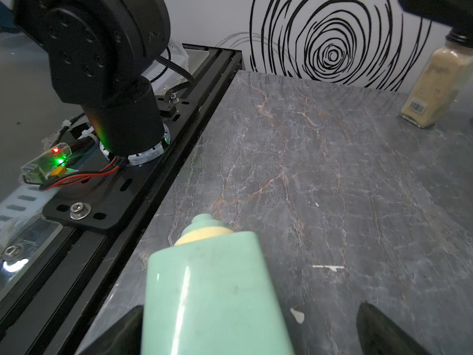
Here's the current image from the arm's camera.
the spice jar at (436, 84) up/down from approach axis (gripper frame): 8.0 centimeters up.
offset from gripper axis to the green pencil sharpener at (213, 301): 1.6 centimeters left and 1.7 centimeters up.
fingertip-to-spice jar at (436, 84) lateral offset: 22.6 centimeters right.
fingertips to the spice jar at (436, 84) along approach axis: 23.7 centimeters.
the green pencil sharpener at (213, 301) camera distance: 8.1 centimeters.
